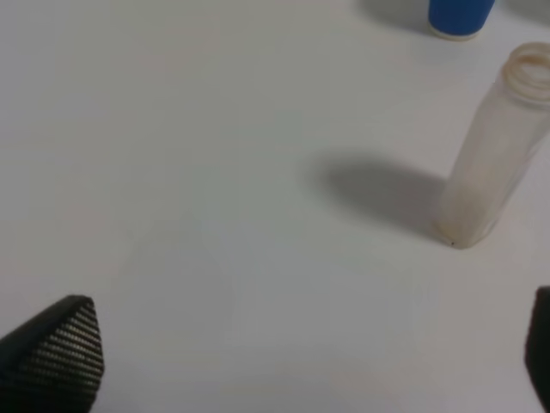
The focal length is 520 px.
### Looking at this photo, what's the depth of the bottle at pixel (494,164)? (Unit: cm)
around 31.6 cm

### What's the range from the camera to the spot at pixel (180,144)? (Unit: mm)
around 454 mm

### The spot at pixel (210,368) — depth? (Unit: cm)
around 32.7 cm

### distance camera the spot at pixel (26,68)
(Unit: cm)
around 53.0 cm

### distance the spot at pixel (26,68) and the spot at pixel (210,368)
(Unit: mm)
around 376 mm

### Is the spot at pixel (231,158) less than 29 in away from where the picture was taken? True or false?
true

